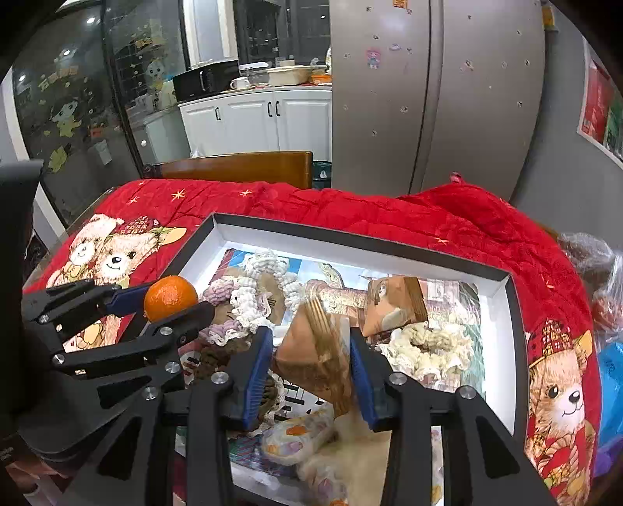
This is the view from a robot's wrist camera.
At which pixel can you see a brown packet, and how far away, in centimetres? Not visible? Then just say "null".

(315, 350), 9 cm

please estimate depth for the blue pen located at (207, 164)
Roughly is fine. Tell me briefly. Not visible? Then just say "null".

null

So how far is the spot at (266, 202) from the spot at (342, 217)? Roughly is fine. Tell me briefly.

approx 10 cm

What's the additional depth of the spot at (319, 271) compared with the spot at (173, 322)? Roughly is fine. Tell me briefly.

The spot at (319, 271) is farther by 10 cm.

